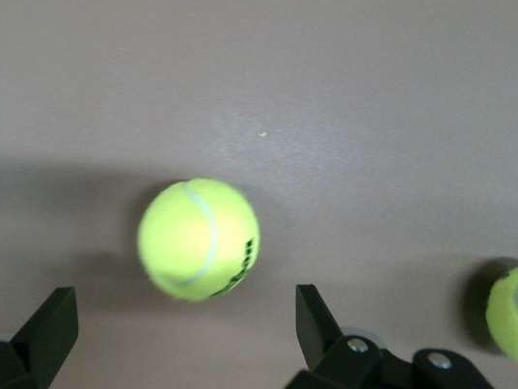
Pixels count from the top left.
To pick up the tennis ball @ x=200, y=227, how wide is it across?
6.7 centimetres
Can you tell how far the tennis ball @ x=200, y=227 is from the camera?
19.2 centimetres
